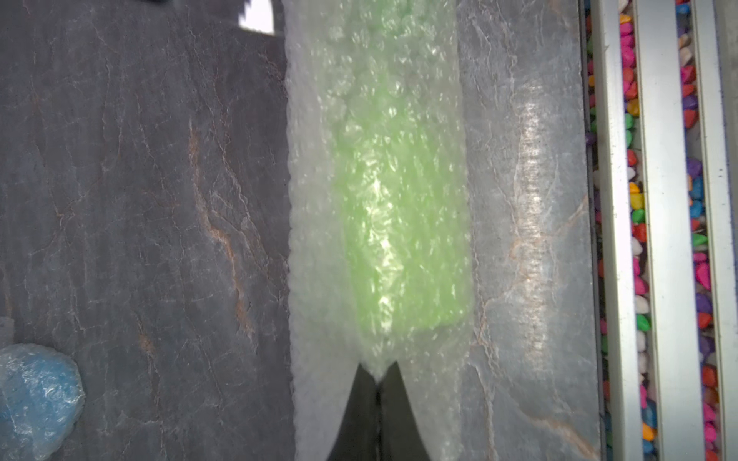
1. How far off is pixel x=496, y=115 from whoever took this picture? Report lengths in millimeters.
That's 173 millimeters.
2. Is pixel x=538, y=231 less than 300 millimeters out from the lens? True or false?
True
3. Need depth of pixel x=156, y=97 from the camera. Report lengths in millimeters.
Pixel x=156, y=97 sits about 234 millimeters away.
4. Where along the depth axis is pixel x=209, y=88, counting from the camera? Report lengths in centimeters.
22.2 centimeters.
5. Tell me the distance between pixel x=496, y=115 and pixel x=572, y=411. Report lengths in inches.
That's roughly 7.1 inches.
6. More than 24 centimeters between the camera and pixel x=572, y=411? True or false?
False
